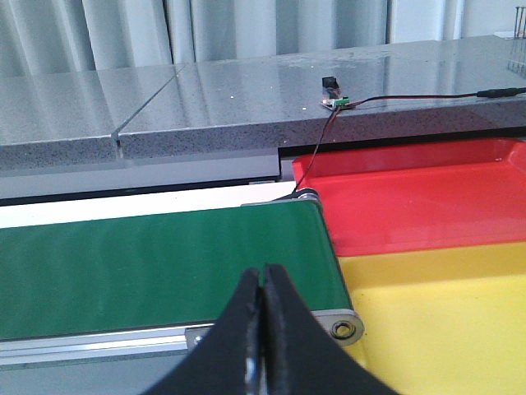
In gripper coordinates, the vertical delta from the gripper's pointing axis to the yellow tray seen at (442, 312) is 14.5 cm down.
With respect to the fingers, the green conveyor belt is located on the left.
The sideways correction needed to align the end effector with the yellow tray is 14.7 cm right.
